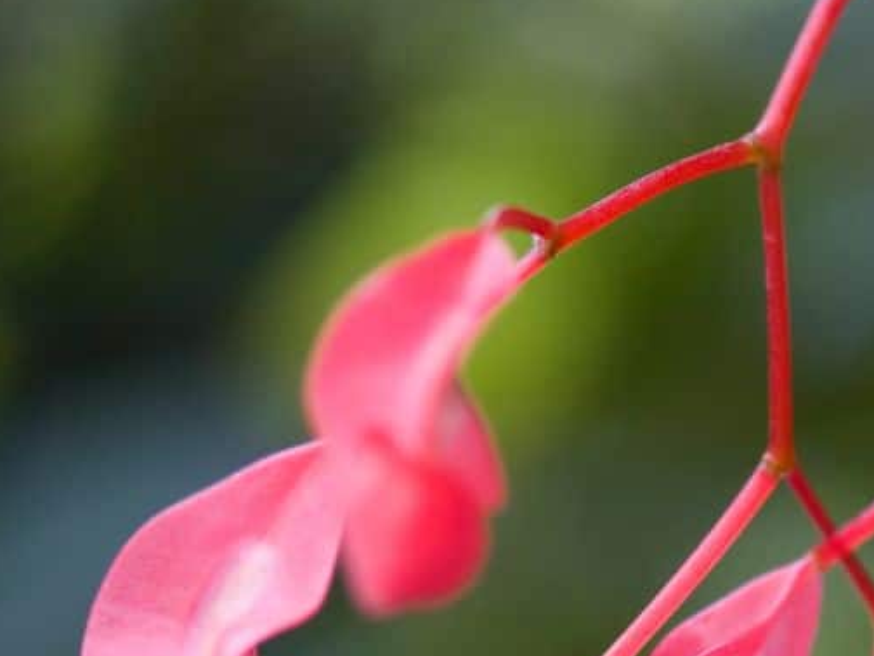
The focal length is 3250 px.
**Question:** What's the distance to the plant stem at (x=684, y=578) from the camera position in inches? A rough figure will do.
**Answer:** 7

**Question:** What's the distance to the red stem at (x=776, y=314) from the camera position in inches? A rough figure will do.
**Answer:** 7

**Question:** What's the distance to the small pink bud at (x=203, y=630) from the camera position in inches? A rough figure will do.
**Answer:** 7

